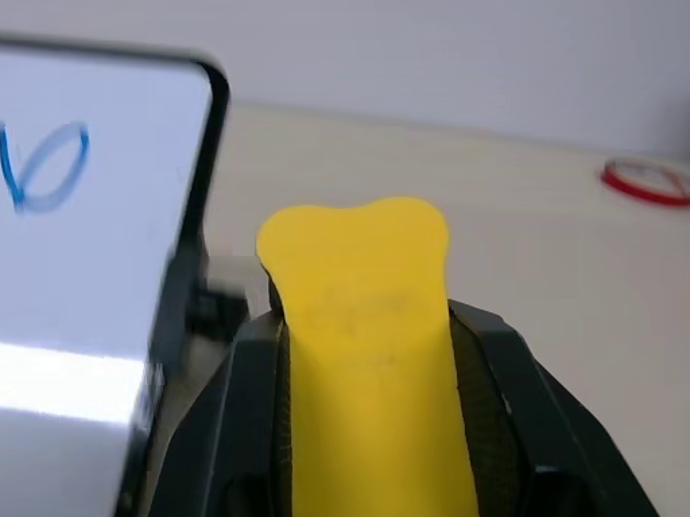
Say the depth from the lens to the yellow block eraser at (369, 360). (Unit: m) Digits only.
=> 0.088
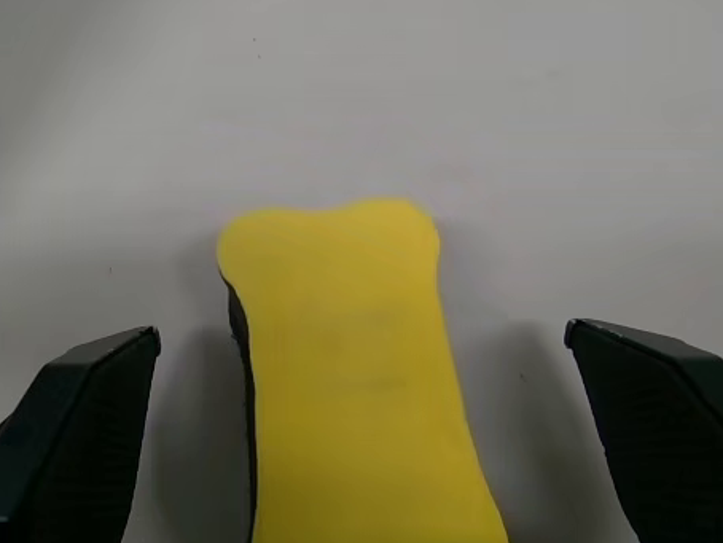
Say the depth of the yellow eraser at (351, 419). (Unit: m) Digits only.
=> 0.091
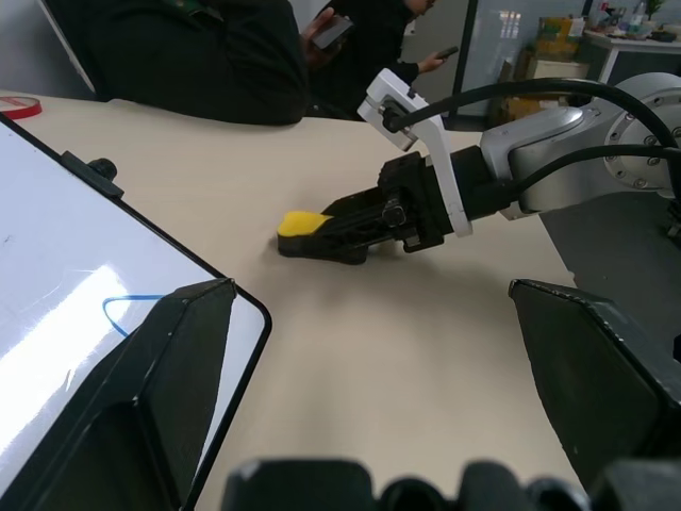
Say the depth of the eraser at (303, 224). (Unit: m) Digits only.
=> 0.341
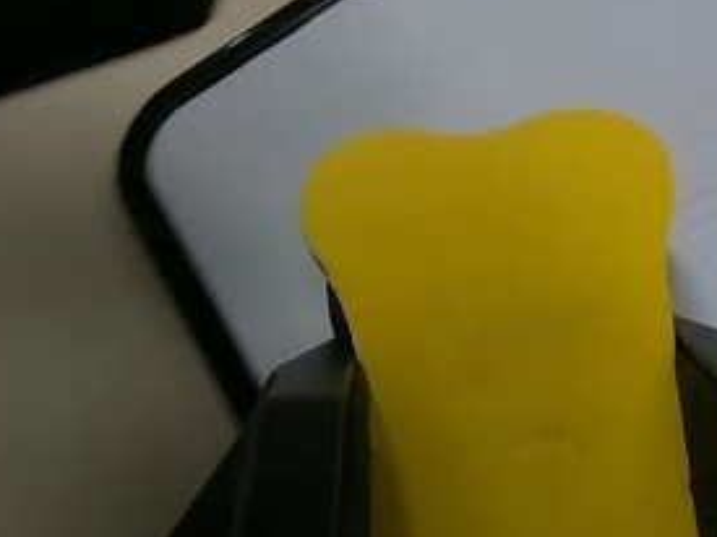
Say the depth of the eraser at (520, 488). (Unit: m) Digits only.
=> 0.088
